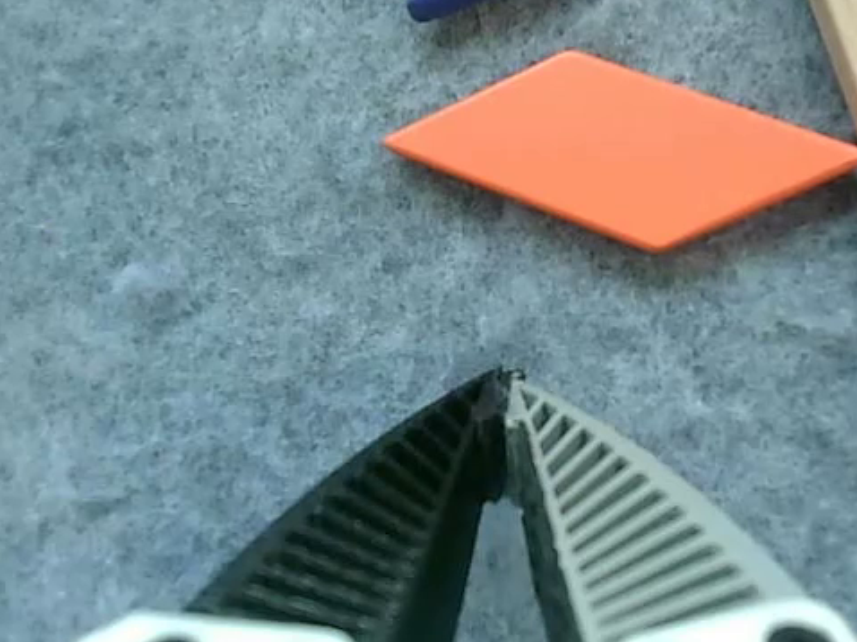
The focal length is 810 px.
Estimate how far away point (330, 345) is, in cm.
13.9
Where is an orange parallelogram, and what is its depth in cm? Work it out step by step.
Position in the image: (623, 151)
Edge pixels: (597, 230), (650, 76)
Size in the image = √((650 − 597)² + (230 − 76)²) = 163 px
True size ≈ 2.5 cm
Distance from the camera = focal length × true size / size in the image = 810 × 2.5 / 163 = 12.4 cm
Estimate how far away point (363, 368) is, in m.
0.138
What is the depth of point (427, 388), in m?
0.136
